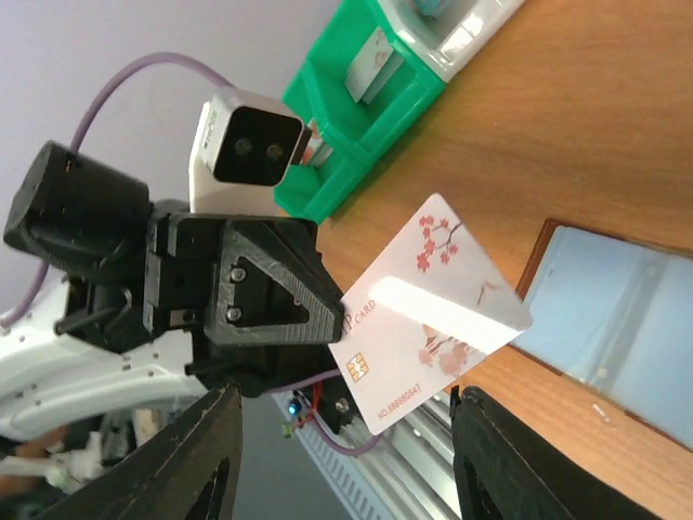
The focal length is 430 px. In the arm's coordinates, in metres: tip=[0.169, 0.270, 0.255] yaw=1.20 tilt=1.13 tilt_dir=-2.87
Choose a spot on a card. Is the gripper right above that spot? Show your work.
Card: at (431, 308)
Where the gripper would land: (674, 414)
Offset right in the image ≈ -0.014 m
Offset up in the image ≈ 0.033 m
Image right, in the arm's axes = (cos(yaw), sin(yaw)) = (cos(1.20), sin(1.20)) = (0.362, 0.932)
Image up, in the arm's axes = (-sin(yaw), cos(yaw)) = (-0.932, 0.362)
Move = offset right × image right + offset up × image up = -0.014 × (0.362, 0.932) + 0.033 × (-0.932, 0.362) = (-0.036, -0.001) m
Goal = tip + move = (0.169, 0.270) + (-0.036, -0.001) = (0.133, 0.269) m
Length of the move = √((-0.036)² + (-0.001)²) = 0.036 m
Lined up (within 0.02 m)? 0.036 ≥ 0.02, so no
